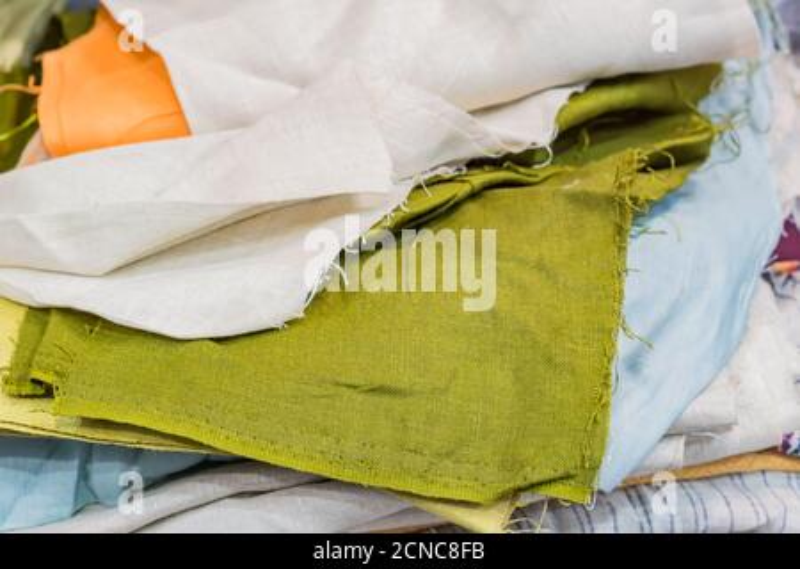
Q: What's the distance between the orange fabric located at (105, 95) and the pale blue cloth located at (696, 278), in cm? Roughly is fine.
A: 36
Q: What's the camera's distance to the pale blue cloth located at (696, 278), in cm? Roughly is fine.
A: 89
